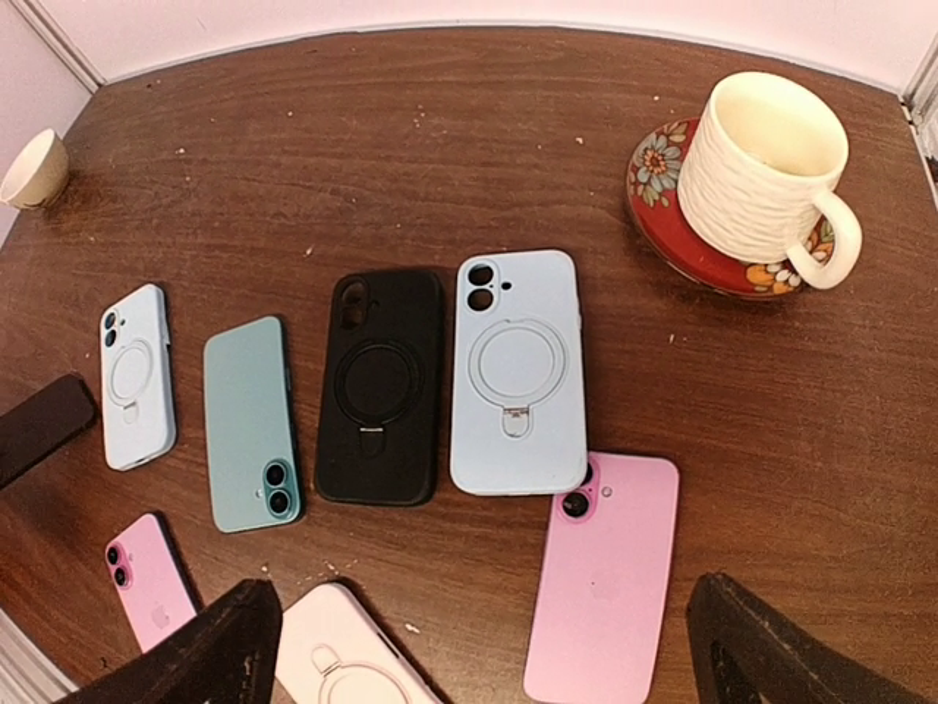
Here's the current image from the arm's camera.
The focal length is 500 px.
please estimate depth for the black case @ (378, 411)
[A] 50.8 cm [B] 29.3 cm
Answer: B
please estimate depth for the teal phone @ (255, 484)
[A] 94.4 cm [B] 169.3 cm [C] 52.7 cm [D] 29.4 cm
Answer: D
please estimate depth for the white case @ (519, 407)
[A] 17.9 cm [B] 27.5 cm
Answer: B
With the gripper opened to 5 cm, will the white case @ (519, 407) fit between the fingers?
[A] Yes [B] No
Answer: B
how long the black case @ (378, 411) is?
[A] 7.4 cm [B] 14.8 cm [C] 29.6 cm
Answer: B
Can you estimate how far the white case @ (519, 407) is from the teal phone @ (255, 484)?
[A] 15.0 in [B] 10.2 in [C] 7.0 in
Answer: C
